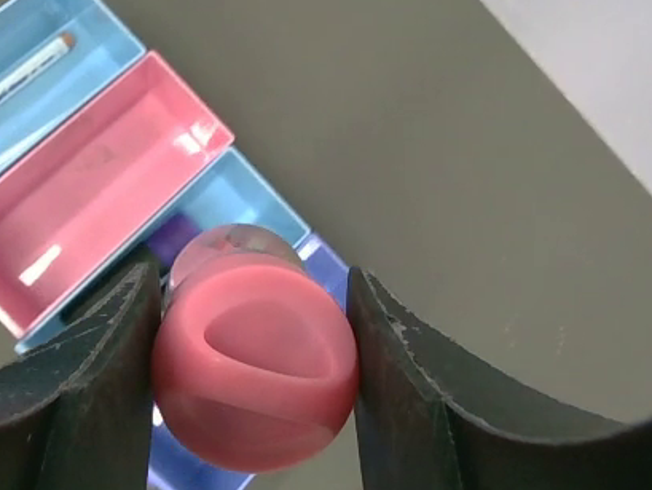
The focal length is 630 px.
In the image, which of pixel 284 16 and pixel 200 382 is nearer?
pixel 200 382

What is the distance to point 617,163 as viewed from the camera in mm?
562

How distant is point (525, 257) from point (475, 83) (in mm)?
148

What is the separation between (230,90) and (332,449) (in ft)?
0.889

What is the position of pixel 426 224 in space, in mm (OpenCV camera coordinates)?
(78, -17, 497)

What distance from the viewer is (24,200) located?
1.300 feet

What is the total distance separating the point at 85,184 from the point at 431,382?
374 millimetres

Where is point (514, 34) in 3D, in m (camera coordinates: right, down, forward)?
(0.159, -0.179, 0.530)

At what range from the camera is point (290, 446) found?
119mm

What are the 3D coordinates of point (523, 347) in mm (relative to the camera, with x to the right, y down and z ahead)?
(157, 81, 521)

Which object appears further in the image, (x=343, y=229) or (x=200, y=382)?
(x=343, y=229)

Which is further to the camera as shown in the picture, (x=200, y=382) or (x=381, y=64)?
(x=381, y=64)

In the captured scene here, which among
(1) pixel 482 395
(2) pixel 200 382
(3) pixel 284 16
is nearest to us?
(1) pixel 482 395

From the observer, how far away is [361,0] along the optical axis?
48.6cm

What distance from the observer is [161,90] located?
0.406 m

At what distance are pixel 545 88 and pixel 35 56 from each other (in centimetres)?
40.8

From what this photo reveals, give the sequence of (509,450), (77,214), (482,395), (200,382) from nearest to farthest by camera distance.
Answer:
(509,450) < (482,395) < (200,382) < (77,214)

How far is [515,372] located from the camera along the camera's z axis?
1.699 feet

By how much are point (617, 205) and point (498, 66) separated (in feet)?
0.528

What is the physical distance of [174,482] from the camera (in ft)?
1.208

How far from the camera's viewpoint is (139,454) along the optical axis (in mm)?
107

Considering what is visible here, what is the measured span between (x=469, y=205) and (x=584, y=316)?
0.454ft

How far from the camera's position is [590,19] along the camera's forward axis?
0.471 meters
